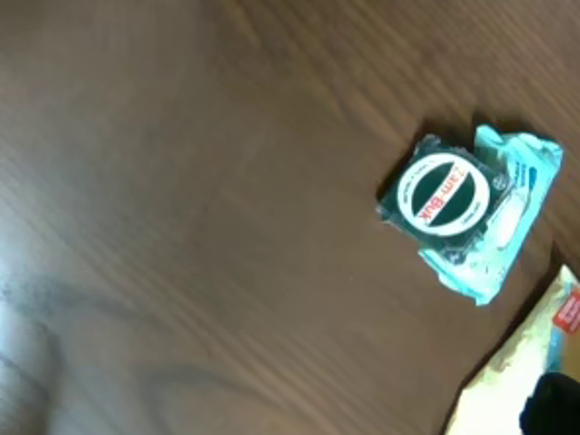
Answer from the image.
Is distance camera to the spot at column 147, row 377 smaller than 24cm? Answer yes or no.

no

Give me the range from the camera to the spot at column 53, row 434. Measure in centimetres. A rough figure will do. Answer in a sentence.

Measured from the camera, the spot at column 53, row 434 is 41cm away.

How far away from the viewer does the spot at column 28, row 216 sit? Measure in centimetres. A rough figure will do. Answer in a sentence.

The depth of the spot at column 28, row 216 is 38cm.

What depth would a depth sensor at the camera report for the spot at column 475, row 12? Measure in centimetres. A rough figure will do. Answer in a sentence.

From the viewpoint of this photo, the spot at column 475, row 12 is 45cm away.

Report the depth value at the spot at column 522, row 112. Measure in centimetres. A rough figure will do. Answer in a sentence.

Looking through the camera, the spot at column 522, row 112 is about 47cm away.

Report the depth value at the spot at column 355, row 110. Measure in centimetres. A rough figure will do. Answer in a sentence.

The estimated depth of the spot at column 355, row 110 from the camera is 44cm.

